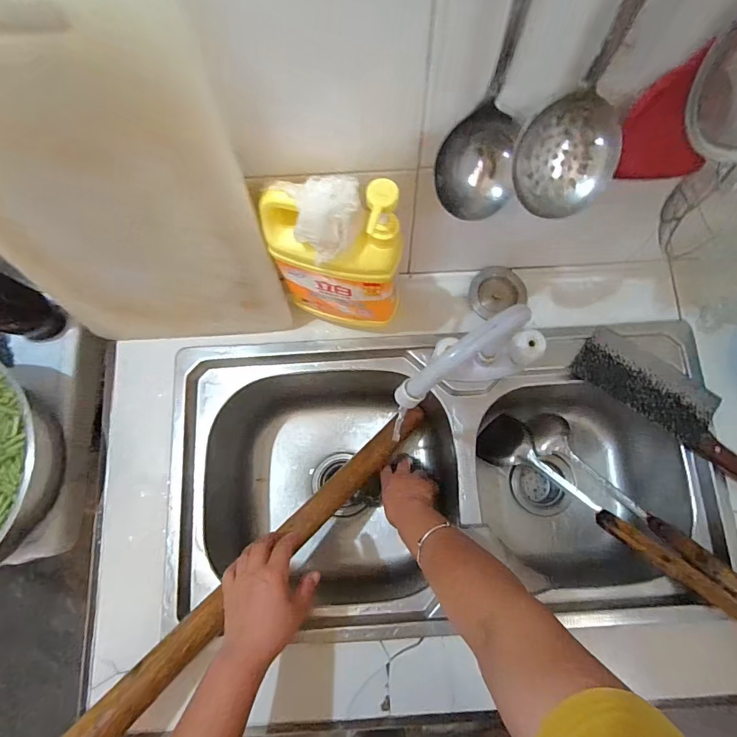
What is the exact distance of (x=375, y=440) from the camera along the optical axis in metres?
0.651

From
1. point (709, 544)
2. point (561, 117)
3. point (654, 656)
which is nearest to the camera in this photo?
point (561, 117)

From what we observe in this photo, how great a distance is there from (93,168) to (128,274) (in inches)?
5.42

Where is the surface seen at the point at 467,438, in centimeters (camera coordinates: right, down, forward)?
(14.0, 10.2, 56.7)

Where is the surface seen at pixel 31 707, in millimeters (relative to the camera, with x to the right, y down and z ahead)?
(-1075, 1093, 1262)

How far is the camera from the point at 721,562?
0.478m

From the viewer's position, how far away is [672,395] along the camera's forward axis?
0.538 metres

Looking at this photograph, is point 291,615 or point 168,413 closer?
point 291,615

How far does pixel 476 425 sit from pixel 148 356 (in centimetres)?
47.8

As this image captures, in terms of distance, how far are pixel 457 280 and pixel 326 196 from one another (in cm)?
28.9

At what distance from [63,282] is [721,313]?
857 mm

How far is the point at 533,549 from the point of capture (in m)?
0.647

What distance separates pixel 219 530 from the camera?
65.4cm

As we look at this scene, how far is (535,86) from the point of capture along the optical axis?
34.8cm

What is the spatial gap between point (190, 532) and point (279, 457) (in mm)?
206

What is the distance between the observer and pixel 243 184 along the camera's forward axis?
1.352 feet

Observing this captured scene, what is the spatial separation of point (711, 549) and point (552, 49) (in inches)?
23.13

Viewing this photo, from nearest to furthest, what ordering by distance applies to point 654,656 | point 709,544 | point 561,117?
1. point 561,117
2. point 709,544
3. point 654,656

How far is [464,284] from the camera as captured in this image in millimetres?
622

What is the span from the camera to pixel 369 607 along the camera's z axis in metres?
0.514

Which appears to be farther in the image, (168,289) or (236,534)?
(236,534)

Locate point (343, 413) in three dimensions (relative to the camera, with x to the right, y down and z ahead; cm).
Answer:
(-4.5, 8.9, 75.5)

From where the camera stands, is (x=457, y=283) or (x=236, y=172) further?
(x=457, y=283)
